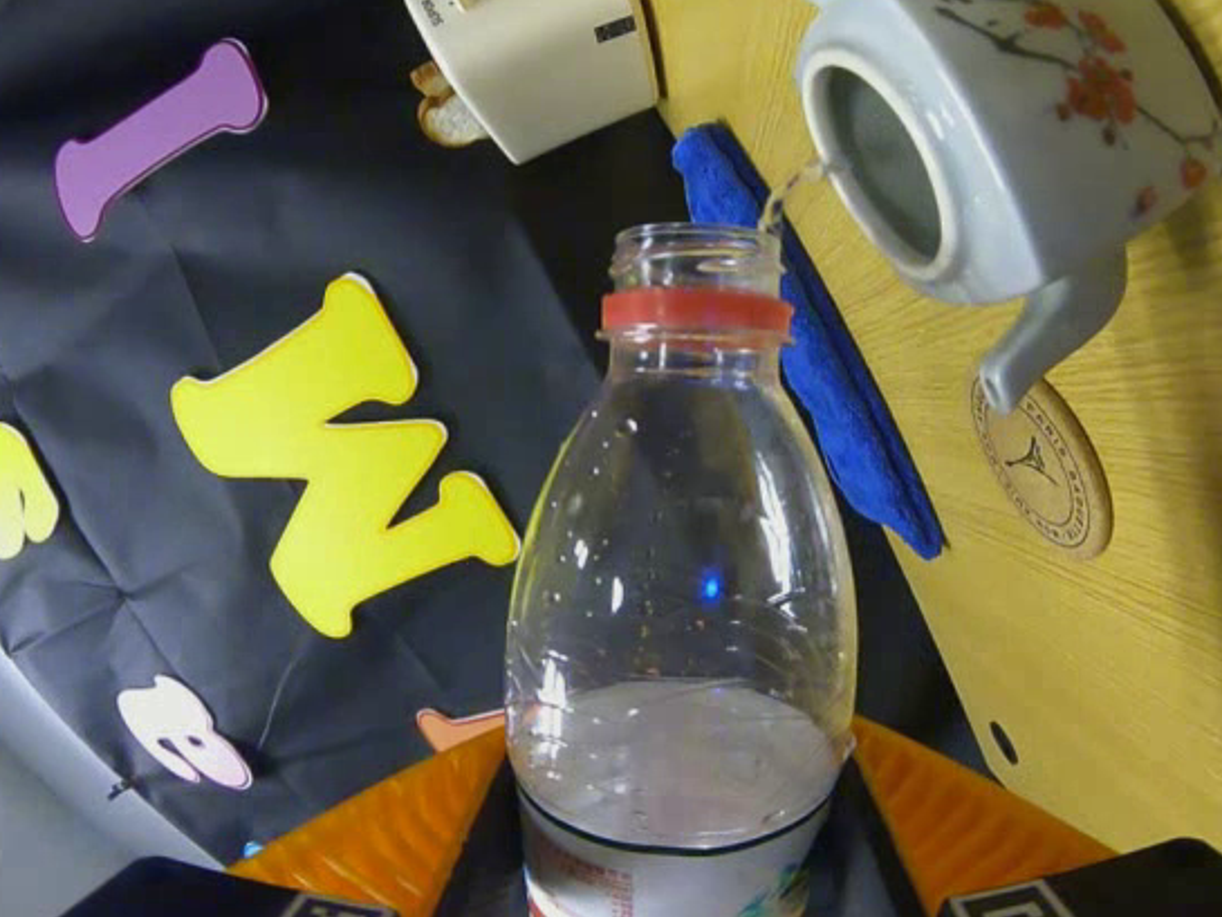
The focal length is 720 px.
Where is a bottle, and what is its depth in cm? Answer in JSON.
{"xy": [678, 624], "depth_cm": 9.1}
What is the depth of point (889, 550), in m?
0.669
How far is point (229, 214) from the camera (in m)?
0.605
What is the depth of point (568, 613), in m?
0.095
